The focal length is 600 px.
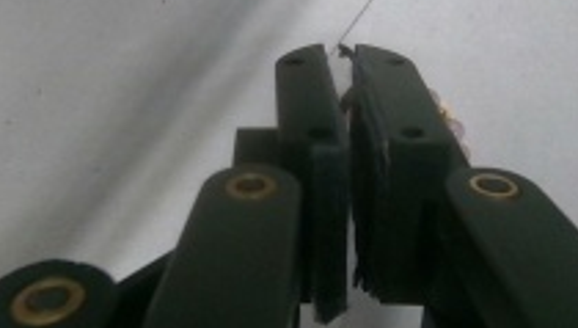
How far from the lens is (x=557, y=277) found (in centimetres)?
6.3

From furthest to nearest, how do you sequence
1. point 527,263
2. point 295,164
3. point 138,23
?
point 138,23 → point 295,164 → point 527,263

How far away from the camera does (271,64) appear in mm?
108

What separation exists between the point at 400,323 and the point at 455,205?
36mm

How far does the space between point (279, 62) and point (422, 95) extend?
0.105 ft

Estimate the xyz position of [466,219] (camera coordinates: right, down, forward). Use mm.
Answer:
(22, 7, 73)

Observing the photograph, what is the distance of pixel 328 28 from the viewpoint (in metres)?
0.11

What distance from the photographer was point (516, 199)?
0.252 ft

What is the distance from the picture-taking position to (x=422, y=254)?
0.09 meters

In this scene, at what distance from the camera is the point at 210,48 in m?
0.11

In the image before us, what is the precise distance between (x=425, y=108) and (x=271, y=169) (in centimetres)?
2.5

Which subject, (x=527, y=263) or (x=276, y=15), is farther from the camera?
(x=276, y=15)

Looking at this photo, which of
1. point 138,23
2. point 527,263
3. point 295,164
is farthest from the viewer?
point 138,23

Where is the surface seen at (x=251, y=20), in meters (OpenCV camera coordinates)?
(-0.007, -0.026, 0.109)

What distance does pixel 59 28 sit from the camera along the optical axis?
10.8 cm

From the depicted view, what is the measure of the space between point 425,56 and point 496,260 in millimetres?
53

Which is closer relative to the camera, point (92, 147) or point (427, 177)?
point (427, 177)

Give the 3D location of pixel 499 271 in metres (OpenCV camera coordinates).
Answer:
(0.023, 0.012, 0.065)

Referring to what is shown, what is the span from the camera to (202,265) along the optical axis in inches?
2.62

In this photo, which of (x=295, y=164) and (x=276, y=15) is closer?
(x=295, y=164)

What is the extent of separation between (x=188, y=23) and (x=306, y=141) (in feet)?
0.12

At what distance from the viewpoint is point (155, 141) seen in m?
0.11
